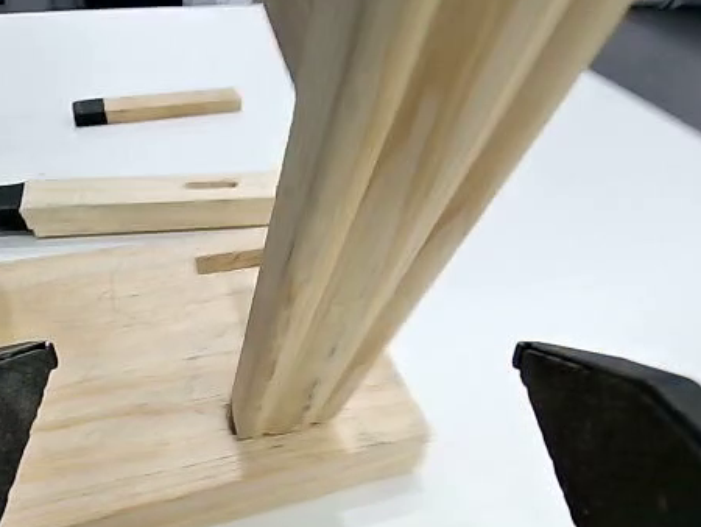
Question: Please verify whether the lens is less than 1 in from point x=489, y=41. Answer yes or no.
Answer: No

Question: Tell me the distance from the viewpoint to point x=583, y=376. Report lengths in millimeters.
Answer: 81 mm

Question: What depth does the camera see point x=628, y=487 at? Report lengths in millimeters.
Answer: 72 mm

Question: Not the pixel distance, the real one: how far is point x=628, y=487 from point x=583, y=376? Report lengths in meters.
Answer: 0.017 m

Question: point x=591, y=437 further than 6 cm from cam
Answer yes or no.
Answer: Yes

